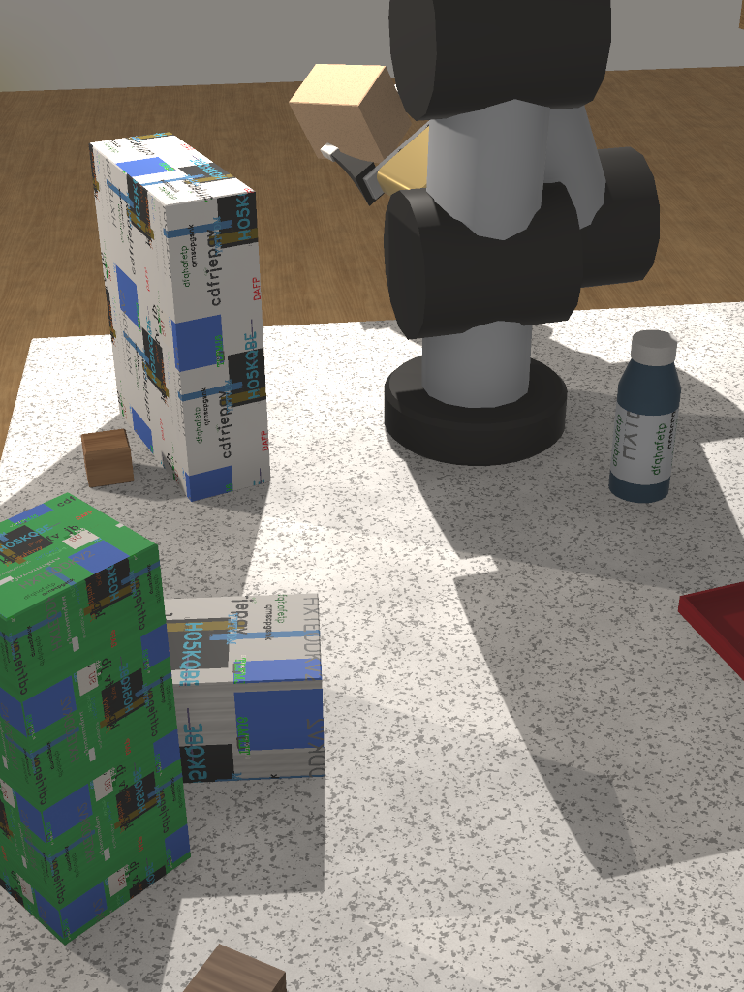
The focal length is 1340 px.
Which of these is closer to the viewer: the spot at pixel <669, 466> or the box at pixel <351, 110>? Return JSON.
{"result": "spot at pixel <669, 466>"}
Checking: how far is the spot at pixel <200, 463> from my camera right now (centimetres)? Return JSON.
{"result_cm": 92.9}
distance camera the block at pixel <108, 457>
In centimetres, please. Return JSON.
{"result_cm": 95.0}
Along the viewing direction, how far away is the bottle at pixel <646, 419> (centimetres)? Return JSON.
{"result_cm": 90.2}
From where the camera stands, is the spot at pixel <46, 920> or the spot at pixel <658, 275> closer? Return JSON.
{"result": "spot at pixel <46, 920>"}
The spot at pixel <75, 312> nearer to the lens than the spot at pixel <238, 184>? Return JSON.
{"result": false}
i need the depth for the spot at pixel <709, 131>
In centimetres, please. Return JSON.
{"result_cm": 438.5}
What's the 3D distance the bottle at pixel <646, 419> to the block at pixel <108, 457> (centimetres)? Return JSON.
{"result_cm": 37.6}
